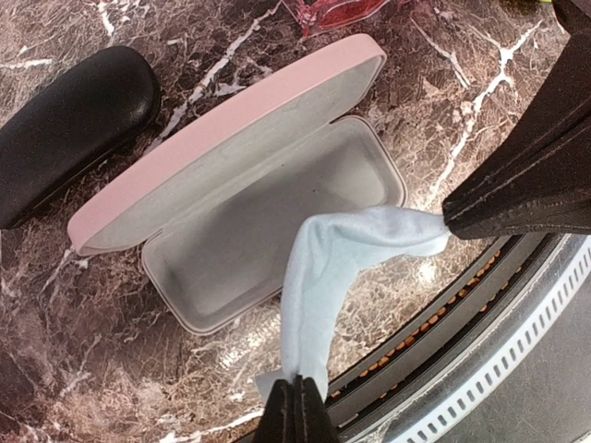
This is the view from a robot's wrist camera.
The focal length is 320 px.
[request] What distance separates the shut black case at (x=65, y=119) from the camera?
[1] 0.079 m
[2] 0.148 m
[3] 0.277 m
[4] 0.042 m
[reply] 2
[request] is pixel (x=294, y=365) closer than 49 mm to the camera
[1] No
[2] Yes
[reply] 1
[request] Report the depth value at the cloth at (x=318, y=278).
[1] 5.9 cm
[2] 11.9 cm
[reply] 2
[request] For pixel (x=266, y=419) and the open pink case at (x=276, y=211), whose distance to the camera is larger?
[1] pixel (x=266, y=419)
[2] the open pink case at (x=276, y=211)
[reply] 2
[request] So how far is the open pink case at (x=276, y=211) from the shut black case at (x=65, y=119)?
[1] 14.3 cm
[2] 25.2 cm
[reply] 1
